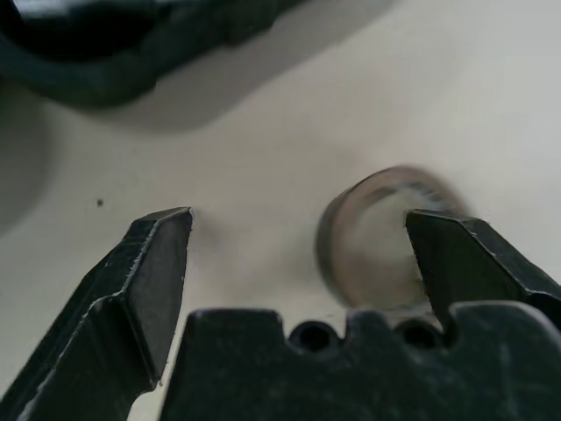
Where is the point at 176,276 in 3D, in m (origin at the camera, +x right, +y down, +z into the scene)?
(-0.029, 0.020, 0.102)

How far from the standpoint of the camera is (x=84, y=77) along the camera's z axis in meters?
0.09

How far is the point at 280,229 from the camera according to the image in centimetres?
10.9

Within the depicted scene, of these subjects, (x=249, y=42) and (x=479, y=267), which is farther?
(x=249, y=42)

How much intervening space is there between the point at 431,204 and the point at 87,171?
109 millimetres

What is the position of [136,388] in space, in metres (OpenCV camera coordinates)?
(-0.027, 0.035, 0.066)

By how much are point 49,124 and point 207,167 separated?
4.6 centimetres

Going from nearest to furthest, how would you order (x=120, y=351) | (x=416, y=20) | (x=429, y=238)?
(x=120, y=351), (x=429, y=238), (x=416, y=20)

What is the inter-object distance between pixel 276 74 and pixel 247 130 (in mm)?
22

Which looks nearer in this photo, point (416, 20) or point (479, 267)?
point (479, 267)

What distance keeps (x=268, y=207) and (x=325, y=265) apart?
2.6 centimetres

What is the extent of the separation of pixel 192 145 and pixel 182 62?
2.6cm

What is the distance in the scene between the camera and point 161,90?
0.344ft

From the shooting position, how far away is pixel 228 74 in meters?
0.11

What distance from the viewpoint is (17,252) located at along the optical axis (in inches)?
3.77

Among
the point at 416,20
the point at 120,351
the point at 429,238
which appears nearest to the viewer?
the point at 120,351

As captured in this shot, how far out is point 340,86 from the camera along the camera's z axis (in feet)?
0.39

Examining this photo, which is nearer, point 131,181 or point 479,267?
point 479,267

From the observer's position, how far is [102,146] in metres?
0.10

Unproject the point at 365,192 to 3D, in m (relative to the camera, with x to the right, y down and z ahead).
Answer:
(0.030, -0.005, 0.114)

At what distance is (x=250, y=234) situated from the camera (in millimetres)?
108

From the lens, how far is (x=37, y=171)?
0.10 m

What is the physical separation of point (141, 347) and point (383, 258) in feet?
0.25
